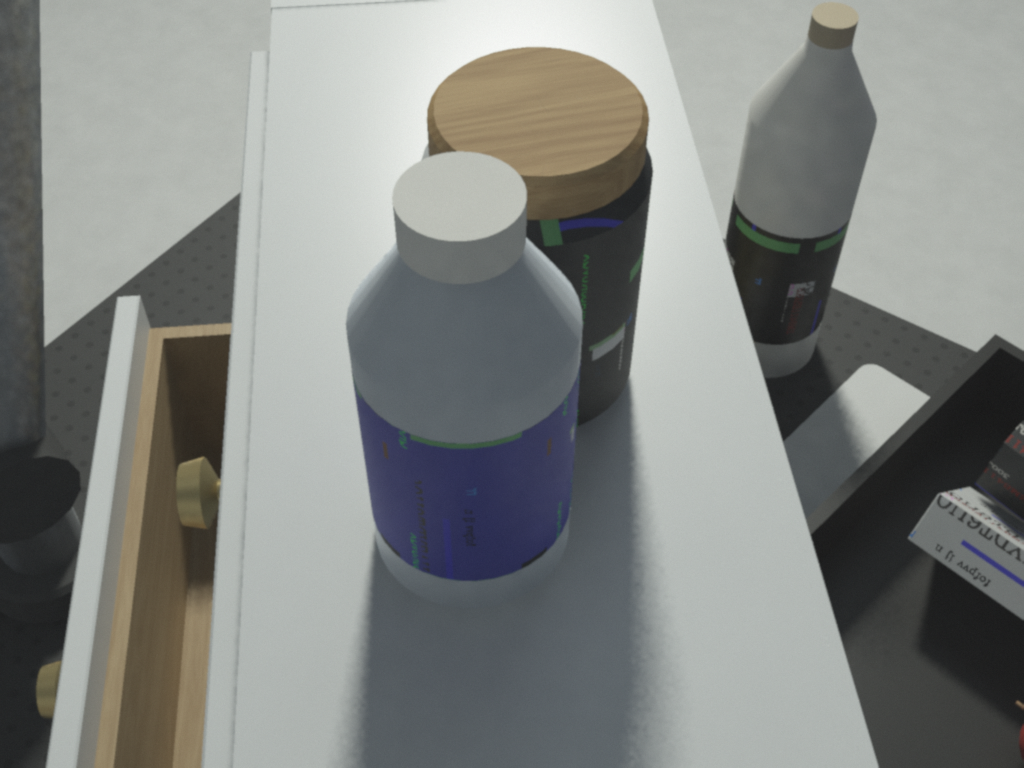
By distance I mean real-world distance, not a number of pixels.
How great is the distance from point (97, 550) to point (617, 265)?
32.5cm

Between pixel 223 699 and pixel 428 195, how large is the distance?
0.168m

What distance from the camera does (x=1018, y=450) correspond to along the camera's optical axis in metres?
0.821

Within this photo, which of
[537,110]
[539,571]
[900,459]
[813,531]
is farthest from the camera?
[900,459]

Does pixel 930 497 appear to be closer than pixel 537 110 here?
No

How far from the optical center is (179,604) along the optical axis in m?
0.677

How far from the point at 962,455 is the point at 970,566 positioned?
0.162 meters

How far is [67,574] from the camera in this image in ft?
2.818

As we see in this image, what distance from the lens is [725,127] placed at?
2566mm

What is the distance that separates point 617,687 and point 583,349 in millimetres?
97

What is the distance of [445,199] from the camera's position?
27.8 centimetres

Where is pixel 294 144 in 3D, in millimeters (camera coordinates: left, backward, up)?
(86, -494, 95)

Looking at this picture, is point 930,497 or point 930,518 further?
point 930,497

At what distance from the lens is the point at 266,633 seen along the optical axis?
354 mm

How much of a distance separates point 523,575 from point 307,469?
0.082 m

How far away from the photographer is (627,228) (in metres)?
0.342

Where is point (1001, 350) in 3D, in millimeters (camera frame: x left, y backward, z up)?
(-368, -940, 25)

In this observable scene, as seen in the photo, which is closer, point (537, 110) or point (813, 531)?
point (537, 110)

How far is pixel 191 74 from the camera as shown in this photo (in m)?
2.678

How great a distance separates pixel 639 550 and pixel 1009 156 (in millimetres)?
2396

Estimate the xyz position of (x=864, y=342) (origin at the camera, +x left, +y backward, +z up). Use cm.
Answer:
(-29.5, -104.7, 3.5)

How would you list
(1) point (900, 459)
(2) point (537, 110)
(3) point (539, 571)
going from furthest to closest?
(1) point (900, 459), (3) point (539, 571), (2) point (537, 110)

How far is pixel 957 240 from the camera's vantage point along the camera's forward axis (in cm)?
235.0
